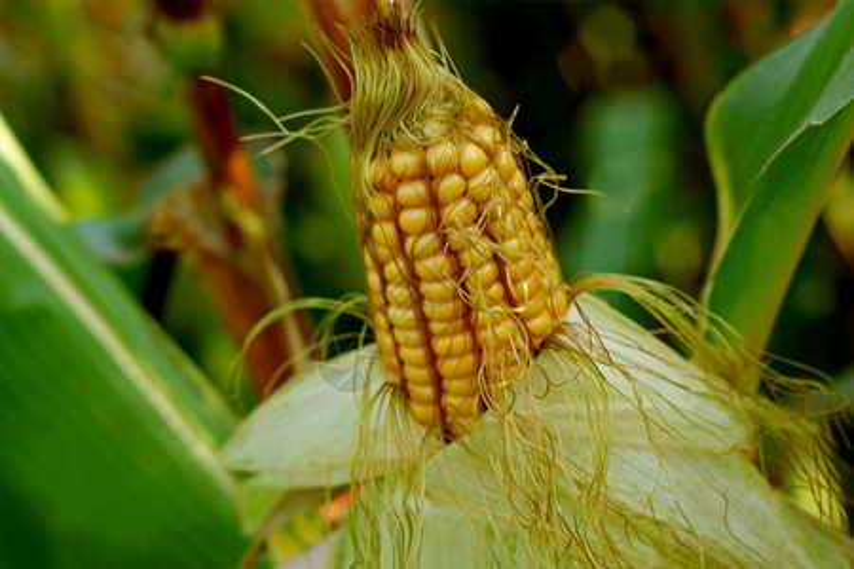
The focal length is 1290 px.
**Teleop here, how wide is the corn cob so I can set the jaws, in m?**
0.047 metres

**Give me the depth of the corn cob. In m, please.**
0.332 metres

